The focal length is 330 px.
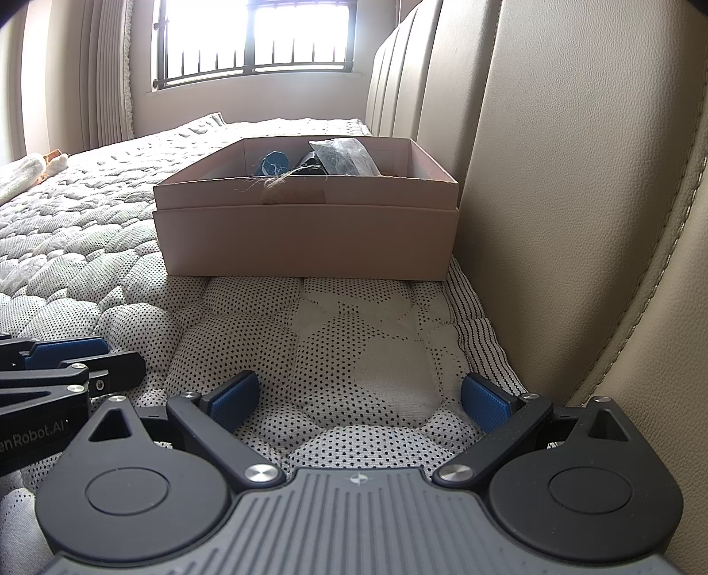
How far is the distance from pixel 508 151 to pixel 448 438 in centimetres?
16.2

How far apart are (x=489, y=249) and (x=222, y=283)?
175 mm

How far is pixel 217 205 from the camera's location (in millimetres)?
184

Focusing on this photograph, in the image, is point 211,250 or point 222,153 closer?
point 211,250

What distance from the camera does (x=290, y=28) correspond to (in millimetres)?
1567

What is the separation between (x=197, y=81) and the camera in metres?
1.661

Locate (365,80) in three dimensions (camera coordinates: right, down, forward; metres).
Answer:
(0.031, -1.371, 1.770)

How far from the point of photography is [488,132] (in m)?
0.197

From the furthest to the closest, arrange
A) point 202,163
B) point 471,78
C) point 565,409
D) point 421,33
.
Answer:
point 421,33
point 202,163
point 471,78
point 565,409

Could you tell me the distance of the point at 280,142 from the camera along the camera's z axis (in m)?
0.332

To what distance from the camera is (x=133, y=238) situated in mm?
253

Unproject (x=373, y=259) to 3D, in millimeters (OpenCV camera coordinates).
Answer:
(8, -23, 207)

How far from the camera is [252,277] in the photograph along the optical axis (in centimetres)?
21.3

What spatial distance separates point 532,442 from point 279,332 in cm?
13.5

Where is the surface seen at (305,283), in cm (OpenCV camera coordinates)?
(-3.5, -0.8, 21.0)

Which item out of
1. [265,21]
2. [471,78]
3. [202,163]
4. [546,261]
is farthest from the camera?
[265,21]

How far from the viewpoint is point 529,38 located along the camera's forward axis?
127mm

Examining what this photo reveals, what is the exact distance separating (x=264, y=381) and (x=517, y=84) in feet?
0.711

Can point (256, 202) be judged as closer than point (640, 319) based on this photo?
No

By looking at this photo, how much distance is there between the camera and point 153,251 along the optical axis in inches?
9.29

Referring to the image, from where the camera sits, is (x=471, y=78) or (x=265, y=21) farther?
(x=265, y=21)

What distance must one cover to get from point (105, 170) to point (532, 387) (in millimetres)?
853
